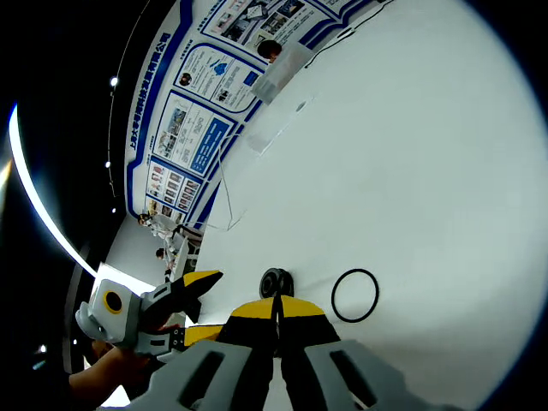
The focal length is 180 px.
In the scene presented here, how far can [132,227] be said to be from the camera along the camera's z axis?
10.762ft

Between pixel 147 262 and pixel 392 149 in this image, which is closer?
pixel 392 149

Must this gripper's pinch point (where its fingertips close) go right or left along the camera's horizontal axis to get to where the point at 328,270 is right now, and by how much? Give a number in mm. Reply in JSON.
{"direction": "right", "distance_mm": 43}

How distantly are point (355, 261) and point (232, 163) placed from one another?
3.240ft

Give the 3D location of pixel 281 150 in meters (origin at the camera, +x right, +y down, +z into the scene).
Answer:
(0.008, -0.146, 0.409)

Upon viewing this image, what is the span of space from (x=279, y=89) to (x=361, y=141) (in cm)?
93.3

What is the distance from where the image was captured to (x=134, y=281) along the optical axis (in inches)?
110.67

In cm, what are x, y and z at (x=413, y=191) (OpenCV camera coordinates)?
(10.8, -1.7, 11.4)

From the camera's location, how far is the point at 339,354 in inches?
2.00

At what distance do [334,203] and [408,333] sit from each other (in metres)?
0.149

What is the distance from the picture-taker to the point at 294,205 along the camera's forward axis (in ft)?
0.853

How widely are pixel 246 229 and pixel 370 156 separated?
0.285 meters

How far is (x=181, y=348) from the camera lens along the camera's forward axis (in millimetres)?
119

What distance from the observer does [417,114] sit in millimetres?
124

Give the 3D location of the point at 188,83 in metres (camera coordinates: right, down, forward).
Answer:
(-1.070, -1.552, 1.578)

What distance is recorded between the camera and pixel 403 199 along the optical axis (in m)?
0.120

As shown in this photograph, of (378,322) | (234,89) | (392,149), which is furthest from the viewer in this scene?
(234,89)

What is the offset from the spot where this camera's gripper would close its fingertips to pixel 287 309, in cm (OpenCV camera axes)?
(0.1, -0.8, -3.5)

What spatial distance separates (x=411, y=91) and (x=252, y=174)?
1.511 ft

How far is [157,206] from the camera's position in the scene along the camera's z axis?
322.3cm

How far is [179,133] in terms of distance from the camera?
82.80 inches

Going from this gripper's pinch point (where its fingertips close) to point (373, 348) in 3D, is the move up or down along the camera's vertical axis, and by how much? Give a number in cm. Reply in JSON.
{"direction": "down", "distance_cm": 3.3}

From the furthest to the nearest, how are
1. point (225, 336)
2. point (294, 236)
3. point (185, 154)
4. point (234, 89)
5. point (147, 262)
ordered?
point (147, 262) > point (185, 154) > point (234, 89) > point (294, 236) > point (225, 336)

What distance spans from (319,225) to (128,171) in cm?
370.0

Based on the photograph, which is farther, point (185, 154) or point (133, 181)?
point (133, 181)

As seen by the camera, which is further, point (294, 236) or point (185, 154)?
point (185, 154)

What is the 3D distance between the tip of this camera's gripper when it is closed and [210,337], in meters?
0.082
